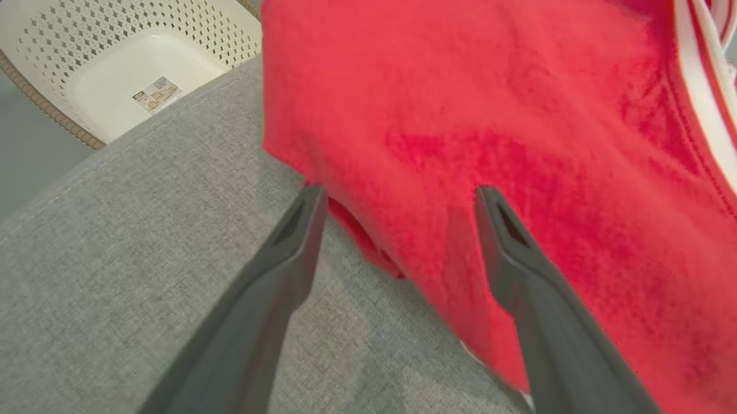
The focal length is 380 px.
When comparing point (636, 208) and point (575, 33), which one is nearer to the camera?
point (636, 208)

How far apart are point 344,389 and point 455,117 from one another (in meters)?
0.114

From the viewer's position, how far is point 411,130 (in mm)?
128

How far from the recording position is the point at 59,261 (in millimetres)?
160

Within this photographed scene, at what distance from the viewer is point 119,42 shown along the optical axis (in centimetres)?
51.1

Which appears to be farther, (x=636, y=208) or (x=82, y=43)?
(x=82, y=43)

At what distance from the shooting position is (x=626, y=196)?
111 millimetres

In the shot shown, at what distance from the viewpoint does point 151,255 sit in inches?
6.37

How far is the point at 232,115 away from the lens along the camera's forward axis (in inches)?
7.60

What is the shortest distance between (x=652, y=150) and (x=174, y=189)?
0.199 meters

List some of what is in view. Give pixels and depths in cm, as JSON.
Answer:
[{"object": "cream perforated laundry basket", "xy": [130, 13], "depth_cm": 49.6}]

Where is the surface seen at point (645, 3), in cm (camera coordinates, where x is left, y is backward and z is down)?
(-13.1, -15.7, -9.6)

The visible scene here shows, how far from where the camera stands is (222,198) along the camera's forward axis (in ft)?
0.567

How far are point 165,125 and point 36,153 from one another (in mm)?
428

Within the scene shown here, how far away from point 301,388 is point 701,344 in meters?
0.136

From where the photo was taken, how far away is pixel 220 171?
178 millimetres

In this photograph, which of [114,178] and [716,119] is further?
[114,178]

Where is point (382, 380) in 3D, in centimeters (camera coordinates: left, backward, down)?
(-0.6, -15.6, 7.0)
